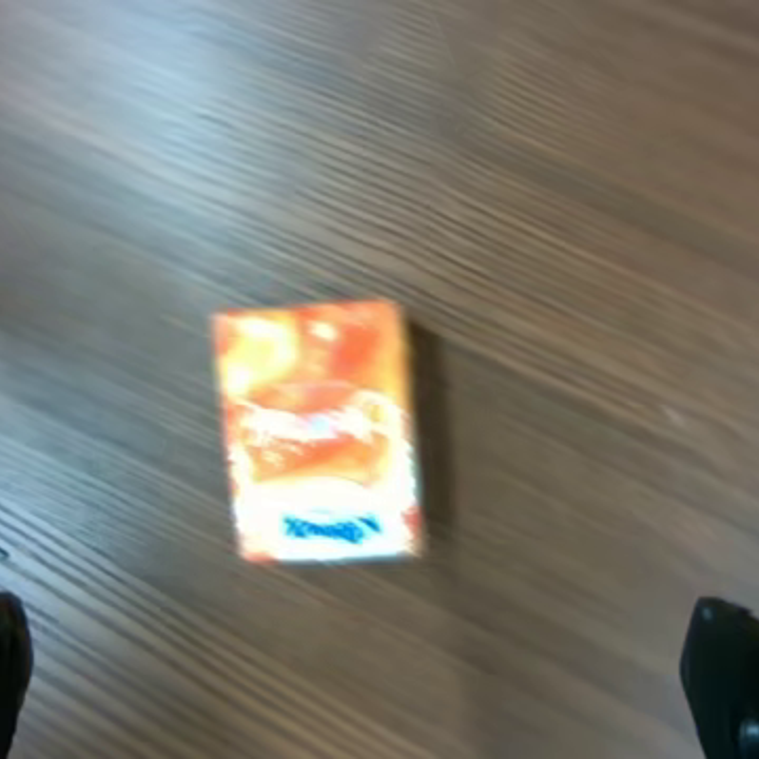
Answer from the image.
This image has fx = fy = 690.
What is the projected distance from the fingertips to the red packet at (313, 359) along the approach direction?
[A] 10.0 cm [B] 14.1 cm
A
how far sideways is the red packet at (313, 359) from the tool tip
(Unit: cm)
1.2 cm to the left
